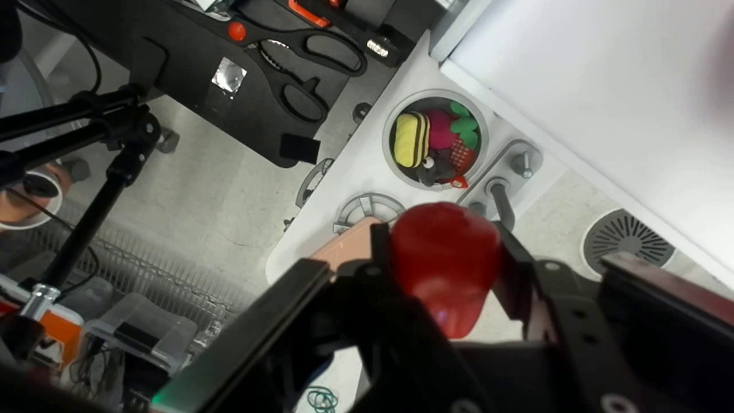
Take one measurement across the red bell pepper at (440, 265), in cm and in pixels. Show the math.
True size ~ 3.8 cm
Endpoints: (389, 241), (490, 289)
Apparent size = sqrt((490 - 389)**2 + (289 - 241)**2) = 112 px
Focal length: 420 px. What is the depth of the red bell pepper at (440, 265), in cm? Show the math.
Distance from the camera = focal length * true size / apparent size = 420 * 3.8 / 112 = 14.2 cm
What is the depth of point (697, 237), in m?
0.269
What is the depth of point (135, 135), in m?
0.406
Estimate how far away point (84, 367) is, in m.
1.304
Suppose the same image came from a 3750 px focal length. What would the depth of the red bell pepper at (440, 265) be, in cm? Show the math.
Distance from the camera = focal length * true size / apparent size = 3750 * 3.8 / 112 = 127.2 cm
